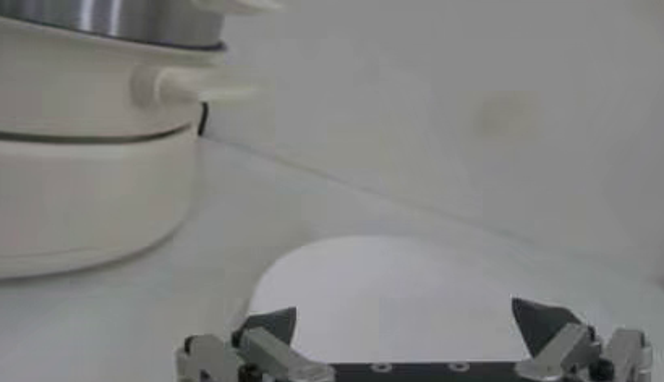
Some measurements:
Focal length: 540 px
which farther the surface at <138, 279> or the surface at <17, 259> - the surface at <138, 279>
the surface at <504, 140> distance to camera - 25.1in
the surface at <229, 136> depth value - 28.0in
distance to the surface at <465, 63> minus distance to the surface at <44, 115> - 13.2in
